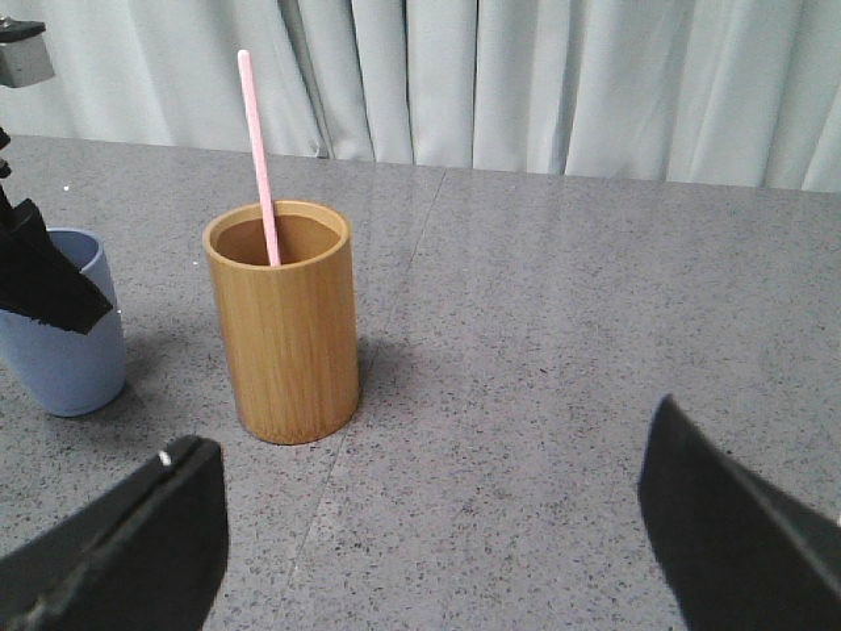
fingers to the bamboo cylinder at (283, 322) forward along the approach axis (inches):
8.9
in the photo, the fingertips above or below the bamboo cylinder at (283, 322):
below
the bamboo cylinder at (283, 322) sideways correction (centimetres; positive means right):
-7.7
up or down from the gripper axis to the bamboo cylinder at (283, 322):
down
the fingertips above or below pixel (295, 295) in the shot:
below
